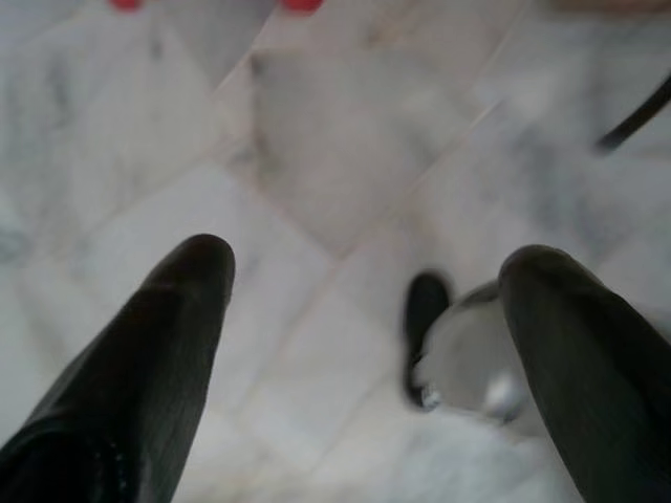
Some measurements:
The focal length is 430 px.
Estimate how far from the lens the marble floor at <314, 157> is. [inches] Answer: 24.7 in
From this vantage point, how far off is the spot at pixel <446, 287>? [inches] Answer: 24.0 in
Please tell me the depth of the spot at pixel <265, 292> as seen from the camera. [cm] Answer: 63.0 cm
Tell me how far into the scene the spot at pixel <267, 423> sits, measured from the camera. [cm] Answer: 62.7 cm
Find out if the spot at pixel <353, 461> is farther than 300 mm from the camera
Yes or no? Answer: yes
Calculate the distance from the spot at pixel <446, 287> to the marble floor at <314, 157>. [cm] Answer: 26.9 cm
